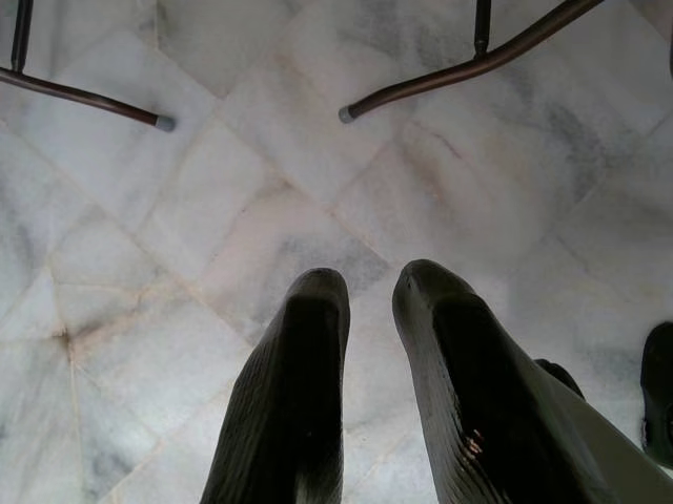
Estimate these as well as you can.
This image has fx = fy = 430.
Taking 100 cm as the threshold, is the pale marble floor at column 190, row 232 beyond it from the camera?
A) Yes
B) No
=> B
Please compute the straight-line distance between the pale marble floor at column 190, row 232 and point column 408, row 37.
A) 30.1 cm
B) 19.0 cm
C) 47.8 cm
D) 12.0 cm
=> C
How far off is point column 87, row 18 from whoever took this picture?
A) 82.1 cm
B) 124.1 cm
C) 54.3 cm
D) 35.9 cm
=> A
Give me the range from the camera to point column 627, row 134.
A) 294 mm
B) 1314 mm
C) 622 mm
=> C
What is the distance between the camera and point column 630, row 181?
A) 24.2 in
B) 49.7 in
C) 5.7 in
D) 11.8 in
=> A
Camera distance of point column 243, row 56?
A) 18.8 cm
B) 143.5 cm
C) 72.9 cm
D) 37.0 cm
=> C
